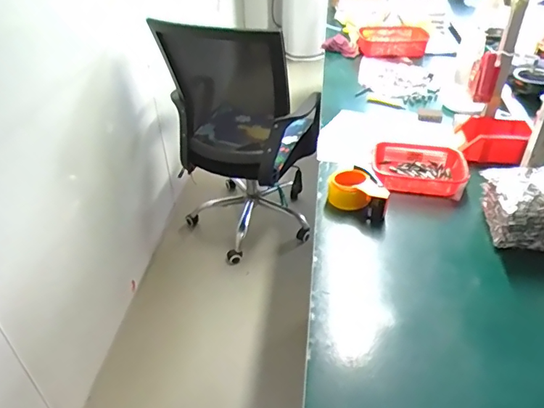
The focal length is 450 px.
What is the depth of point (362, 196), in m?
0.98
